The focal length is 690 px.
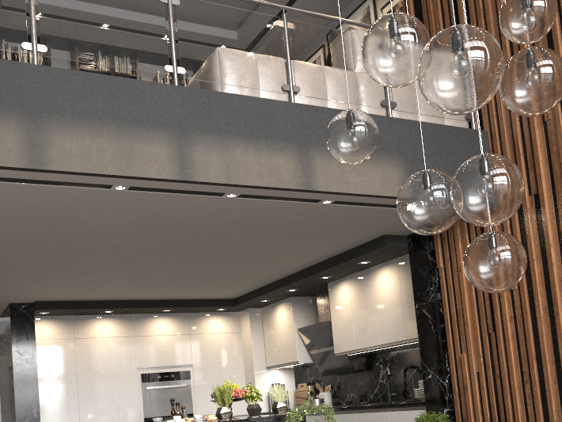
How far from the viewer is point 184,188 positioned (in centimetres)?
445

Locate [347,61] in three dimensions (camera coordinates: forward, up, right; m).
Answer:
(5.27, 1.06, 0.48)

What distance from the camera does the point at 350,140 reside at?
2.42 m

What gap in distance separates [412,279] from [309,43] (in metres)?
2.25

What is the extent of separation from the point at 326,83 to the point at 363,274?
2628 millimetres

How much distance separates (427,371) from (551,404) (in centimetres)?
127

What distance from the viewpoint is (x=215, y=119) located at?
452cm

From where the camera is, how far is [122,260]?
621 cm

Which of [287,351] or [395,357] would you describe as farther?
[287,351]

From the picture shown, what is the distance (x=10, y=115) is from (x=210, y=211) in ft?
4.97

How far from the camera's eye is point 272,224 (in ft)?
18.0

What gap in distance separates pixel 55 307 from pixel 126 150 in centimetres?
430

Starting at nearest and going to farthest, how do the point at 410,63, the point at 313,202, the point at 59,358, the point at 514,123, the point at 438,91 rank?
1. the point at 438,91
2. the point at 410,63
3. the point at 313,202
4. the point at 514,123
5. the point at 59,358

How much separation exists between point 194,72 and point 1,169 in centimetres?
139

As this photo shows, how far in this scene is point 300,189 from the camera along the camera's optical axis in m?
4.68

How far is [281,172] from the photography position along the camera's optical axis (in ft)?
15.2

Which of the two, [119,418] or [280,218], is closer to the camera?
[280,218]

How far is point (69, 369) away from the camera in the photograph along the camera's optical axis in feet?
26.8

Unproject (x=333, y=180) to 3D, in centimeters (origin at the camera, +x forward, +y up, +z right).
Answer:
(483, 20, 36)

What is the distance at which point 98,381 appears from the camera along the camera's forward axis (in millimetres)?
8281

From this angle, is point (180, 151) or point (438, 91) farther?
point (180, 151)

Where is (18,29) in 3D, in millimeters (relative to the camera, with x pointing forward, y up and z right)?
(4176, 996, -1473)

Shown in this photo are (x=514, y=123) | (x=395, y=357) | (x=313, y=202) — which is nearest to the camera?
(x=313, y=202)
